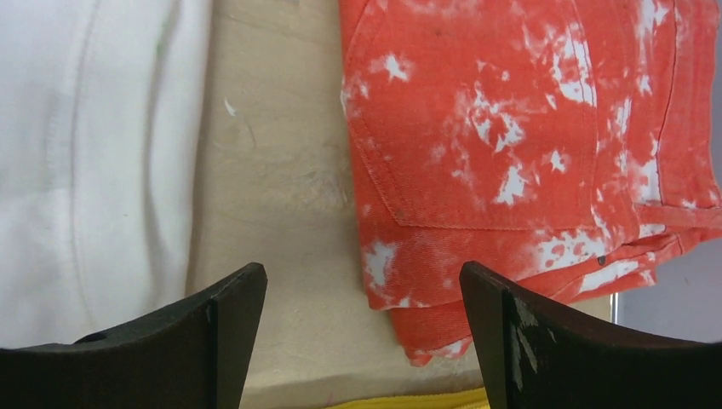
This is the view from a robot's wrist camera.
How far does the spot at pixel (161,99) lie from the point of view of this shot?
Approximately 15.7 cm.

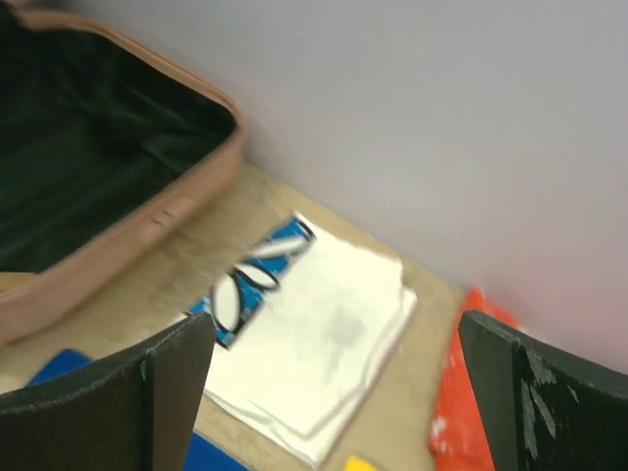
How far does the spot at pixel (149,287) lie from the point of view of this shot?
Approximately 52.9 cm.

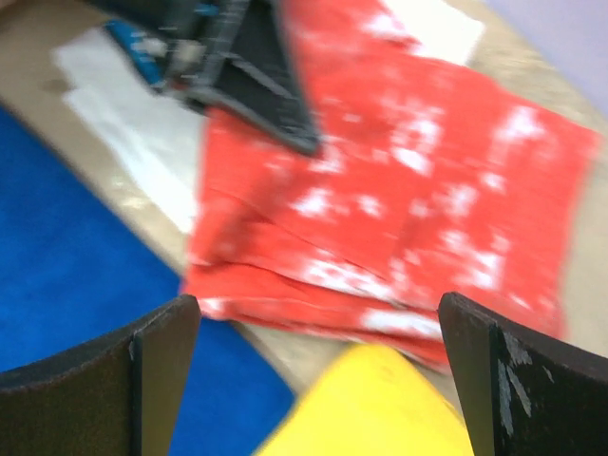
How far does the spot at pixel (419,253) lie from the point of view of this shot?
Approximately 26.9 cm.

